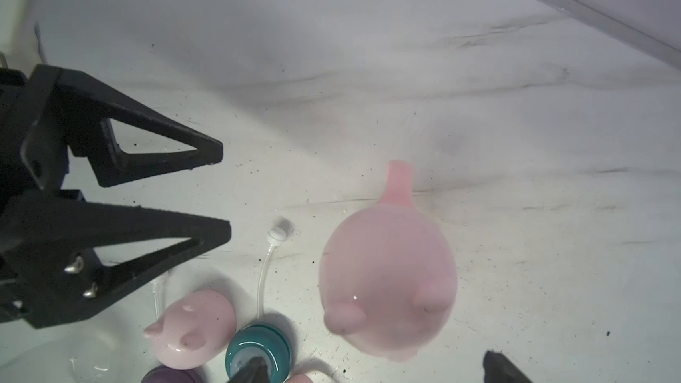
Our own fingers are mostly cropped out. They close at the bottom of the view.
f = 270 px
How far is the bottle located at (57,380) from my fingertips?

About 42.9 cm from the bottle located at (57,380).

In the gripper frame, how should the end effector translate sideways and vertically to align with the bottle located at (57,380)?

Move the gripper 35.7 cm left and 20.0 cm down.

